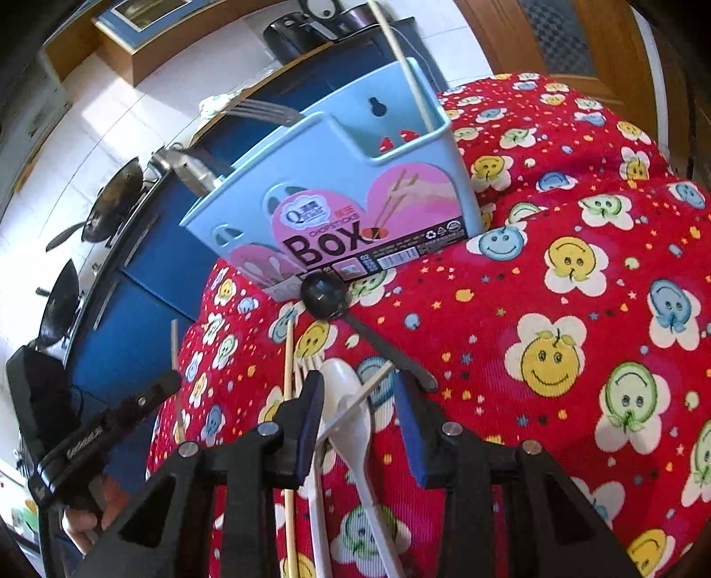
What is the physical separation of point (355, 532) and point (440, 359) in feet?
0.30

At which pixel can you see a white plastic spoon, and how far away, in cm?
[355, 431], 12.1 cm

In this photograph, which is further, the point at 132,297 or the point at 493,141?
the point at 132,297

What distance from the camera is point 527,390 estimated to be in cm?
9.2

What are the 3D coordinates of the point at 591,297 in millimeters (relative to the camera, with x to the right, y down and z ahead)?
(107, -5, 90)

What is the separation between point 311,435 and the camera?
0.09 meters

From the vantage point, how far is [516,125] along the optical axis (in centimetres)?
17.6

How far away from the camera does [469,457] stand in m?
0.06

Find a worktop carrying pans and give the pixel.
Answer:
(111, 209)

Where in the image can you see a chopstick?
[406, 67]

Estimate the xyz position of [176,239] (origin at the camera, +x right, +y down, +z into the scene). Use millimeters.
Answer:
(-464, -179, 578)

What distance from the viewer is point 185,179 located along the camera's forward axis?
18.1 cm

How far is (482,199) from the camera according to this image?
0.18m

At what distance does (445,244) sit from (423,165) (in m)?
0.06

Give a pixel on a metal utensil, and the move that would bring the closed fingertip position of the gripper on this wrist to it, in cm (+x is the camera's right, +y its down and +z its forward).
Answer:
(191,171), offset (-14.0, -15.2, 4.9)

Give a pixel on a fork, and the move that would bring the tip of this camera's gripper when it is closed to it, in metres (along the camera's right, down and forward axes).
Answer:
(262, 110), offset (-0.049, -0.138, -0.023)

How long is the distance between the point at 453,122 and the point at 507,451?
304 mm

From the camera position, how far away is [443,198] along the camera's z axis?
135 millimetres

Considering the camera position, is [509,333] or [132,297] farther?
[132,297]

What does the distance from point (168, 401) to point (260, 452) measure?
11.78 inches

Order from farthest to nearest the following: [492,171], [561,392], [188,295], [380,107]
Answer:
[188,295] > [492,171] > [380,107] > [561,392]

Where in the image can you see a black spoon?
(323, 296)

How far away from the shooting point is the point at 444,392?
114mm
